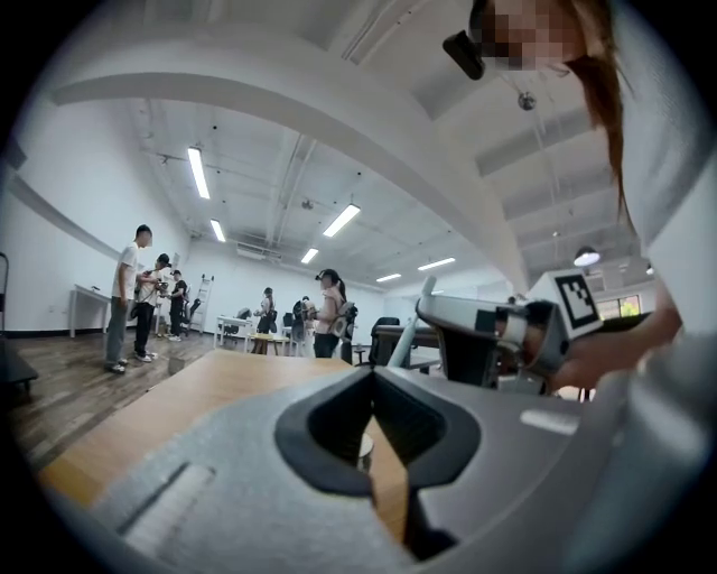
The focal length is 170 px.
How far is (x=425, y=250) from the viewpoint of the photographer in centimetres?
475.9

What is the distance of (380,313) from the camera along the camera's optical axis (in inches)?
208.71

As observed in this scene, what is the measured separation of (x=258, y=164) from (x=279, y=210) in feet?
4.215

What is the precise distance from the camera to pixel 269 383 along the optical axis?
1.629 ft

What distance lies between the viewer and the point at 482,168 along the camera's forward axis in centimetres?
202.2

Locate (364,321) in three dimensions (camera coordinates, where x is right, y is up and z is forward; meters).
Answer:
(0.107, -1.105, 5.037)

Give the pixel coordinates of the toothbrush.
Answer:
(412, 320)

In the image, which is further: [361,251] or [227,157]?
[361,251]

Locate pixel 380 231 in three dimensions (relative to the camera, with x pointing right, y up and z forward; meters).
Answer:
(0.459, 1.274, 3.909)

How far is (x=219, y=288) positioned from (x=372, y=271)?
180.21 inches

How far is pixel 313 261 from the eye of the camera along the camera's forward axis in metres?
5.079

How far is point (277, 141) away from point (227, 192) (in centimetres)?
172.2

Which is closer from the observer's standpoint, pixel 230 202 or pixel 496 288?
pixel 230 202

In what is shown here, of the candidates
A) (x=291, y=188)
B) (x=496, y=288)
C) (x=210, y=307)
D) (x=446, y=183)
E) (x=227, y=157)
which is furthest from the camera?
(x=496, y=288)

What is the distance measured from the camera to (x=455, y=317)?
0.131 m

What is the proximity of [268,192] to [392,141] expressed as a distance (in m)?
2.793

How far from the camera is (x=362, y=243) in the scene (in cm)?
466.7

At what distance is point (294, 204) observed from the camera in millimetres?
3217
